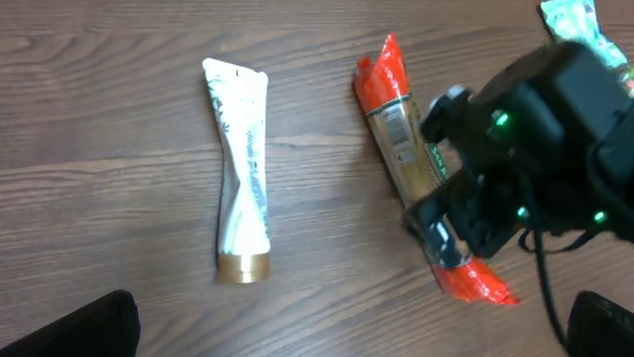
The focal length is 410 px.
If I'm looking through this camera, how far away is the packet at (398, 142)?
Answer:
~16.9 inches
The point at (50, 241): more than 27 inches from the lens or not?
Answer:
nope
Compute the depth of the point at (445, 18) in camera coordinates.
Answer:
~20.0 inches
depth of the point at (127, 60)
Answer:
~16.4 inches
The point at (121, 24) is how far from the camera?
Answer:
~16.5 inches
